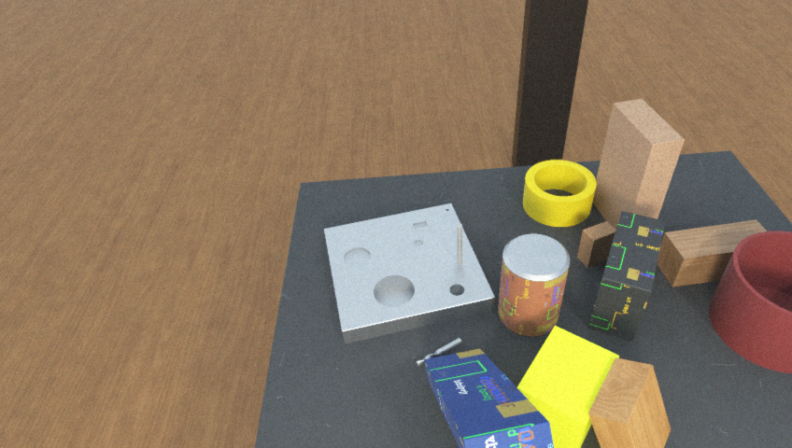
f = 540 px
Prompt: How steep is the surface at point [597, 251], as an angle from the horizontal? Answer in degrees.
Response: 90

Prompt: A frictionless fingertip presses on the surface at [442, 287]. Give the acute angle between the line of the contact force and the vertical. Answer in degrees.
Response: 0

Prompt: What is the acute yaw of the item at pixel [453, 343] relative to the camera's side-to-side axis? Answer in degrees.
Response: 30

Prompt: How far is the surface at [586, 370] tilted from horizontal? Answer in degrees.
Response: 0

